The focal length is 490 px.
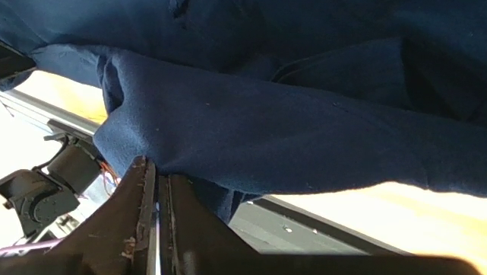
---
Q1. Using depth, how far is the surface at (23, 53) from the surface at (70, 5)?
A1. Somewhere around 19.0 cm.

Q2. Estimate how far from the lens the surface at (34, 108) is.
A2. Approximately 75.1 cm.

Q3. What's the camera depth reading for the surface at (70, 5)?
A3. About 39.9 cm.

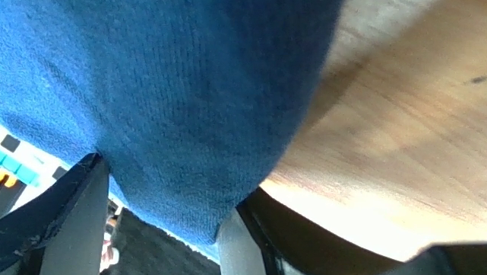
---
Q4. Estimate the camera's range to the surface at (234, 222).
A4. It's about 10.6 cm away.

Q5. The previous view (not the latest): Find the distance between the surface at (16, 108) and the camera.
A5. Maybe 84.2 cm.

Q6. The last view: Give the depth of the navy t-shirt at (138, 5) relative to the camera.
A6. Approximately 6.8 cm.

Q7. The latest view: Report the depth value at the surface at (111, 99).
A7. Looks like 9.8 cm.

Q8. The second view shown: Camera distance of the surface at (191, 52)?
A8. The camera is 7.3 cm from the surface at (191, 52).

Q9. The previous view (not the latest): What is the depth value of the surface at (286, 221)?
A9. About 46.5 cm from the camera.

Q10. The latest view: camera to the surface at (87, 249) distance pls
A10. I'd say 10.8 cm.

